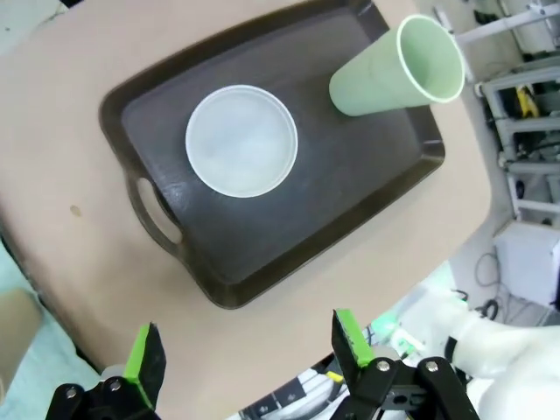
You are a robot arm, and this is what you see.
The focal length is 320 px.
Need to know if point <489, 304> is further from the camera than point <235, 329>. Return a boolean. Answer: true
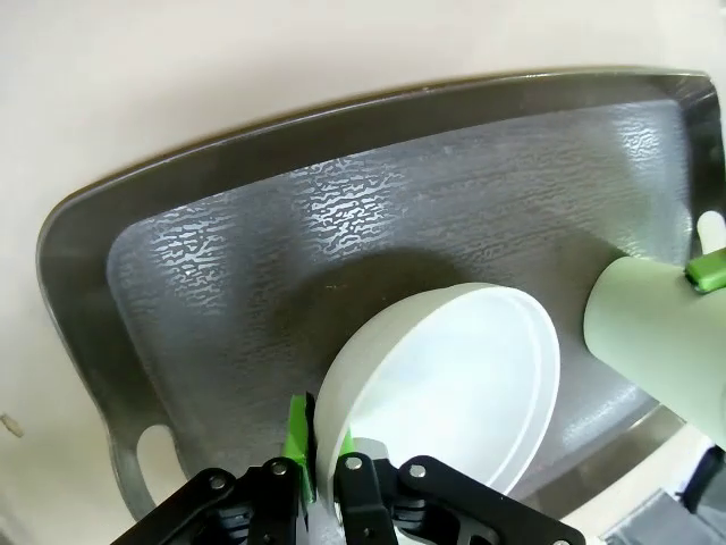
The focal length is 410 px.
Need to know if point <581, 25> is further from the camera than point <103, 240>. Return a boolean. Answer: true
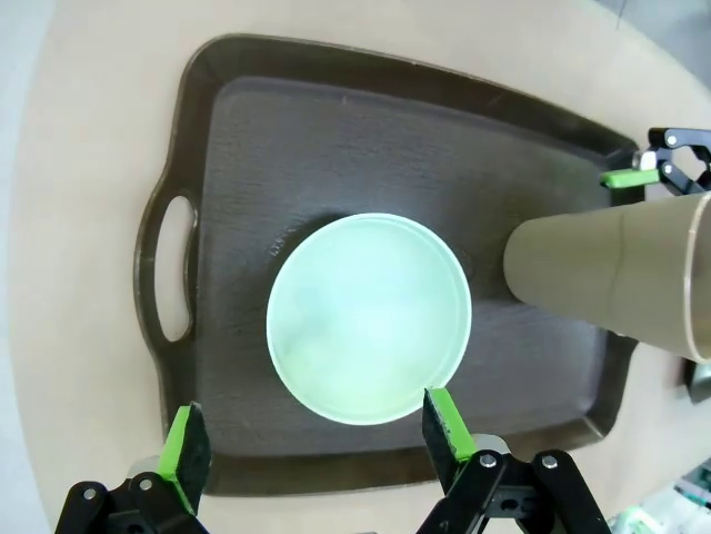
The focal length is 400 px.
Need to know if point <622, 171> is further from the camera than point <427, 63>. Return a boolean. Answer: false
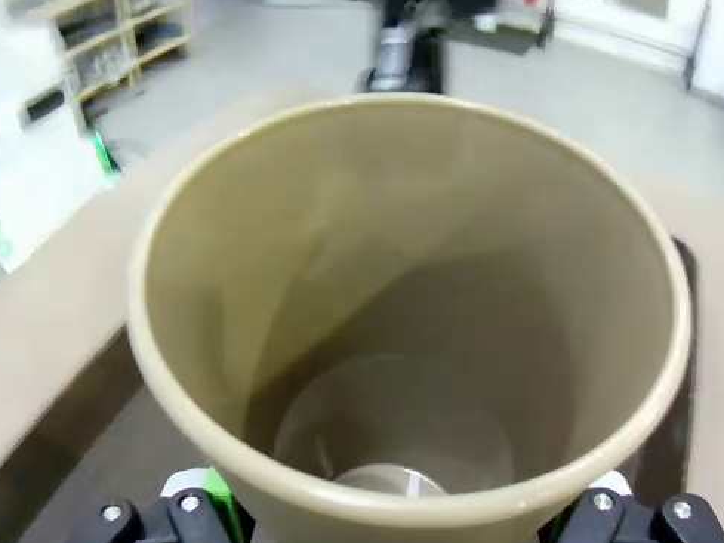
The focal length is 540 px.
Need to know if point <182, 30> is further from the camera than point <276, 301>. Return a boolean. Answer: true
